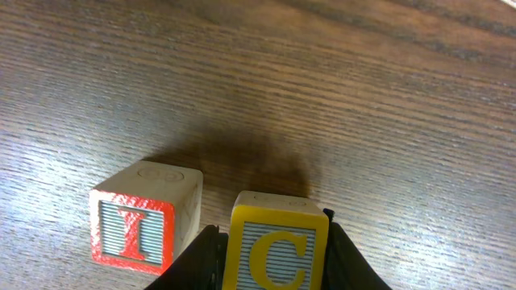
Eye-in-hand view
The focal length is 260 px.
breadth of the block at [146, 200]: 42 millimetres
